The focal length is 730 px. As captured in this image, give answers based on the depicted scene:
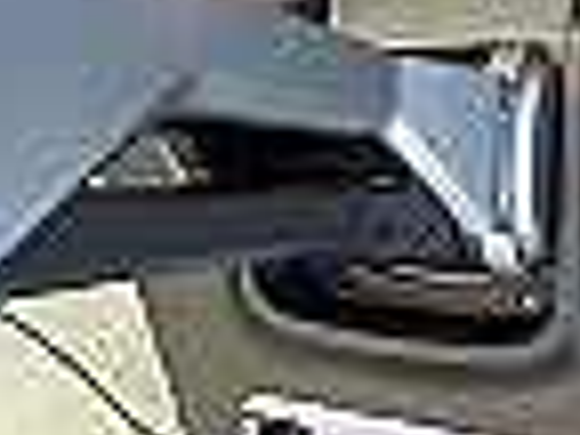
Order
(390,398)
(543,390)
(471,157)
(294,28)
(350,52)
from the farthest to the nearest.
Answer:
(390,398) > (543,390) > (471,157) > (350,52) > (294,28)

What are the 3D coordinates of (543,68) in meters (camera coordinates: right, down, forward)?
(0.123, -0.072, 0.339)

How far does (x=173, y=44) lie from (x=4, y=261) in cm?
5.8

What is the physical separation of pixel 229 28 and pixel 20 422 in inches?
40.70

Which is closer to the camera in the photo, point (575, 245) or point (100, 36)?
point (100, 36)

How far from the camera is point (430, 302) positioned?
46.5cm

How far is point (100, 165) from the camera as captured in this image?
15.0cm

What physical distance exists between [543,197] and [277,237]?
0.167m

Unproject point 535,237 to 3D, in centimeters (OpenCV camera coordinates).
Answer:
(11.5, 1.0, 33.2)

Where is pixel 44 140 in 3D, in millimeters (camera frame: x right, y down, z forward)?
(-44, -14, 137)

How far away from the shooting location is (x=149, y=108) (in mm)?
160

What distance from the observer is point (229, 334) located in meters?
0.513

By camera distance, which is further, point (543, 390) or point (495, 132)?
point (543, 390)

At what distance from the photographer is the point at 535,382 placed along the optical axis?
1.250 feet

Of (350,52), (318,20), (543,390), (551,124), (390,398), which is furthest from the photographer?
(318,20)

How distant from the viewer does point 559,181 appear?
0.356 meters

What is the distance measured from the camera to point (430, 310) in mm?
465

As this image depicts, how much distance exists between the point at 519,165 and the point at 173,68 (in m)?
0.195

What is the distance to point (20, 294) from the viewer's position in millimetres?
161

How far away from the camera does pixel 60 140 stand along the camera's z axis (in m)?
0.141

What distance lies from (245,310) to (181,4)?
35.6cm

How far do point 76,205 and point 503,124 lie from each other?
0.206 metres

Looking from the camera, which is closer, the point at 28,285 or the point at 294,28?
the point at 28,285
